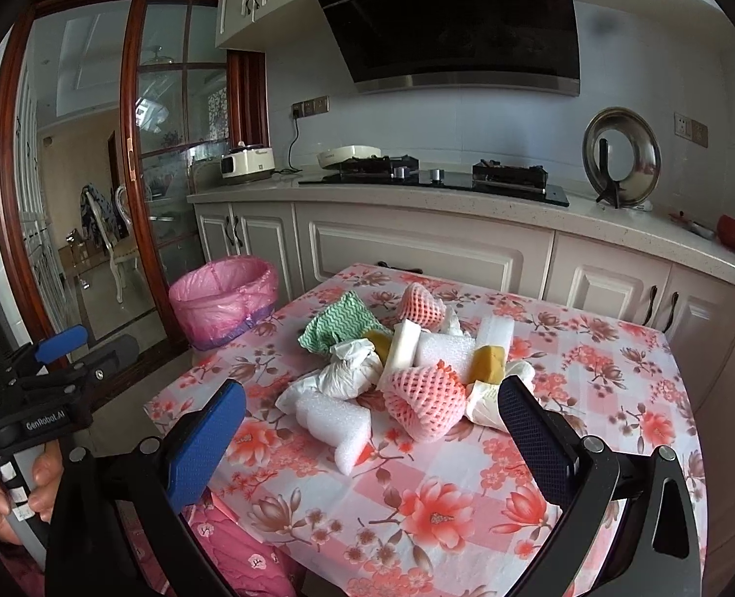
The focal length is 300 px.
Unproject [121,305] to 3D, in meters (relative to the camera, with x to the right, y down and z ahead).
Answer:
(-2.183, 0.066, 2.023)

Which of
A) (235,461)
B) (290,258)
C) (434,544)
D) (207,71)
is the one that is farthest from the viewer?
(207,71)

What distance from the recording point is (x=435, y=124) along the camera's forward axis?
1072mm

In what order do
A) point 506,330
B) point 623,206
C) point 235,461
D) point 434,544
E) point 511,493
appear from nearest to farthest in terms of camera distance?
1. point 434,544
2. point 511,493
3. point 235,461
4. point 506,330
5. point 623,206

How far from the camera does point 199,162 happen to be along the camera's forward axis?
140.4 centimetres

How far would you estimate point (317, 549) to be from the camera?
0.208 meters

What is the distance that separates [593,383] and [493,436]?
0.203 m

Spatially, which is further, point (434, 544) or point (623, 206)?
point (623, 206)

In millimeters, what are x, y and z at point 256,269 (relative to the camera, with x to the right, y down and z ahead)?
(-265, -70, 688)

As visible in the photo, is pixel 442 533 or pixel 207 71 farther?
pixel 207 71

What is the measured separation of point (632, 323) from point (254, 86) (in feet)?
6.795

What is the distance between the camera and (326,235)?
0.883 m

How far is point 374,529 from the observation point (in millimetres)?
226

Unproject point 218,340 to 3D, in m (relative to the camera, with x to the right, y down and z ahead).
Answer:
(-0.286, 0.081, 0.527)

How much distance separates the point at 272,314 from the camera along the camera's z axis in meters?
0.605

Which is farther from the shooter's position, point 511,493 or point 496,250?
point 496,250

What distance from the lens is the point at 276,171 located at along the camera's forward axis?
158.4cm

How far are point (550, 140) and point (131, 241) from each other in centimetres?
319.7

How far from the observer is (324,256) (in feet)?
3.046

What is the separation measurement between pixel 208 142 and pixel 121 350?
5.779 feet

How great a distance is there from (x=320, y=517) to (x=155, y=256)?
1545mm

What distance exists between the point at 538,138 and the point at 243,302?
110.2 cm

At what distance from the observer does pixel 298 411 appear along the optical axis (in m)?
0.318
